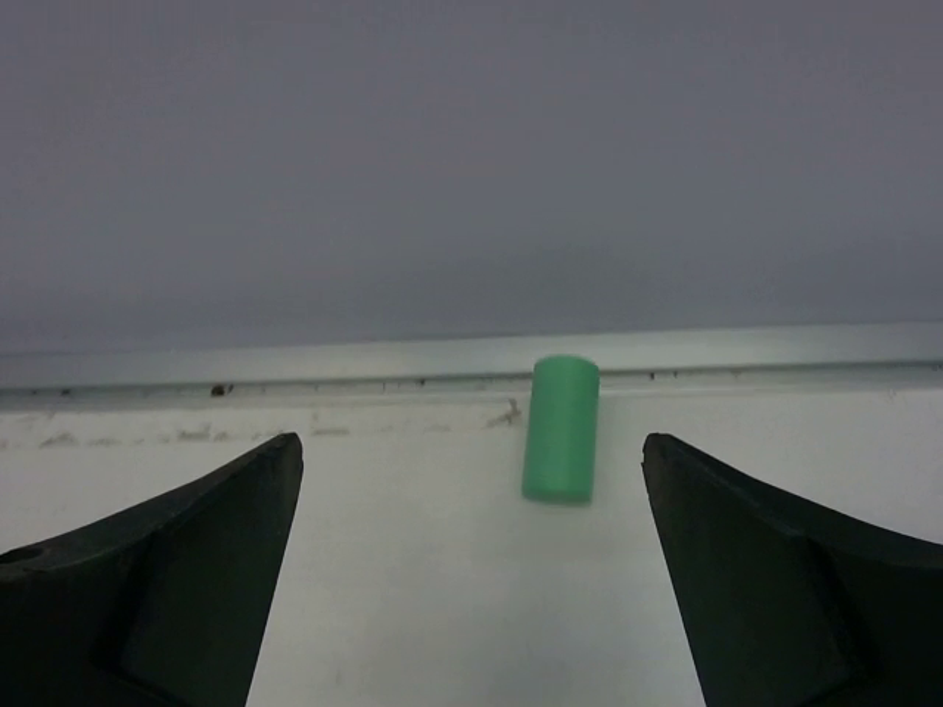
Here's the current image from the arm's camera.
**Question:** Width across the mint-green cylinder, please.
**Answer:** 1.2 in

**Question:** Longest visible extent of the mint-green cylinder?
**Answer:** 2.7 in

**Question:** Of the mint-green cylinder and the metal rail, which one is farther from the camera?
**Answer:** The metal rail

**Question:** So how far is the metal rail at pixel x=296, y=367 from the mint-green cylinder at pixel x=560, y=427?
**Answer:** 5.4 in

